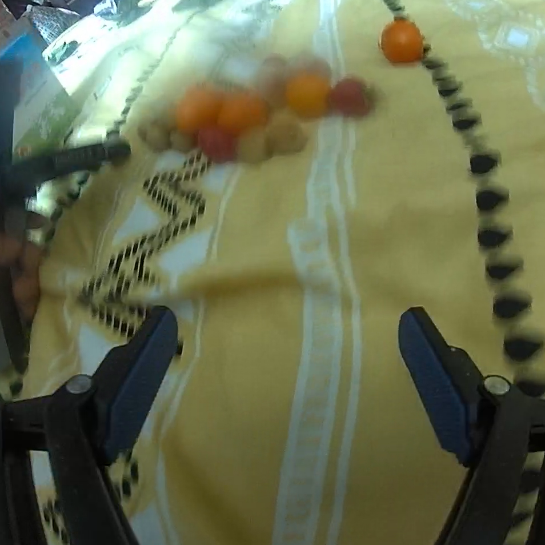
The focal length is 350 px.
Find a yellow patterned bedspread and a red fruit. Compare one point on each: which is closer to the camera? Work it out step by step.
Yellow patterned bedspread: at (286, 471), depth: about 11.3 cm
Red fruit: at (216, 143), depth: about 24.4 cm
Compare the depths: 11.3 < 24.4
Closer to the camera: yellow patterned bedspread
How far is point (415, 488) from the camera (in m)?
0.096
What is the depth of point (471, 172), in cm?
15.4
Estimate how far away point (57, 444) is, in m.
0.050
